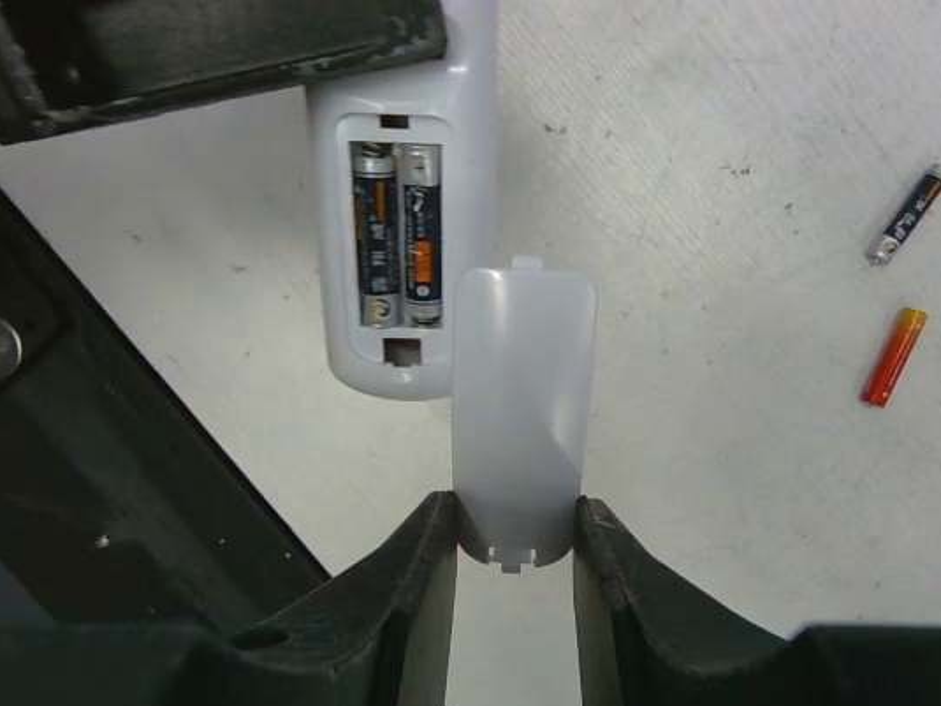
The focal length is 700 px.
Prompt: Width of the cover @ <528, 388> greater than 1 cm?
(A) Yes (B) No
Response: A

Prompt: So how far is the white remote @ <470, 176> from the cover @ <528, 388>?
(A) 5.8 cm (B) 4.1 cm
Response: A

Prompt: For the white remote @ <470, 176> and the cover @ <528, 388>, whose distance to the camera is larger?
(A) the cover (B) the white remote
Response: B

